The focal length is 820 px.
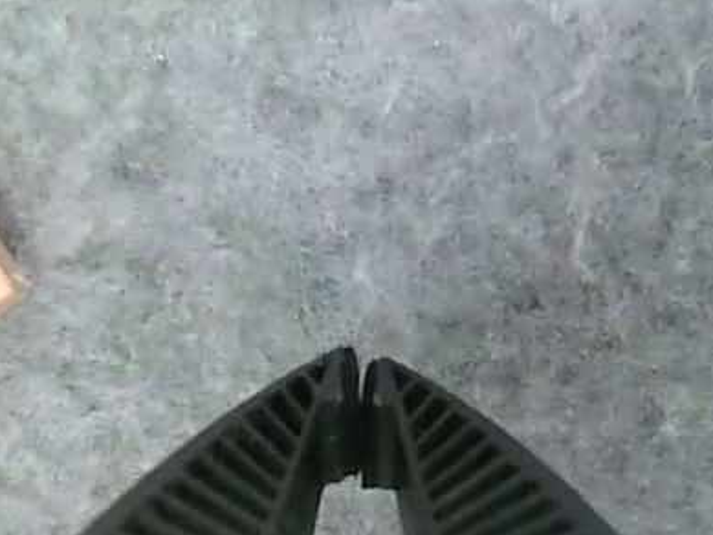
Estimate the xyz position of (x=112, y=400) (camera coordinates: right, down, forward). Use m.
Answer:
(-0.049, 0.027, 0.172)

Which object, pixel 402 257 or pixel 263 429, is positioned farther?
pixel 402 257

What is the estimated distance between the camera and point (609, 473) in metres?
0.168

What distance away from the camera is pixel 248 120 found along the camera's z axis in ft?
0.570

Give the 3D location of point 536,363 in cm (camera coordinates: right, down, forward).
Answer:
(3.7, 2.0, 17.0)

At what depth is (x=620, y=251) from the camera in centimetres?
17.1

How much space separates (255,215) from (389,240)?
28 millimetres

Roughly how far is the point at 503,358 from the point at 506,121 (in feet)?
0.163

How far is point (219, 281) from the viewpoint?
6.78 inches

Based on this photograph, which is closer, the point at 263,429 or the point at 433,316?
the point at 263,429

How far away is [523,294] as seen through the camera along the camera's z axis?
17.0 centimetres

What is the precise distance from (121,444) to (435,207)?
79 mm

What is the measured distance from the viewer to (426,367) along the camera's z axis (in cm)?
17.0

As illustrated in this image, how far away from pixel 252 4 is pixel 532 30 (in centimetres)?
6.0

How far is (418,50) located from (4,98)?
0.281ft

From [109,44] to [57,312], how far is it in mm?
56

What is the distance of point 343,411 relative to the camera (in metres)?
0.122

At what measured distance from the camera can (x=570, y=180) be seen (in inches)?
6.74

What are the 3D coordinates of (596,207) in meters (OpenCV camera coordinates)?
(0.051, -0.013, 0.171)

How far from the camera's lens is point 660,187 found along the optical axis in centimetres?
17.1
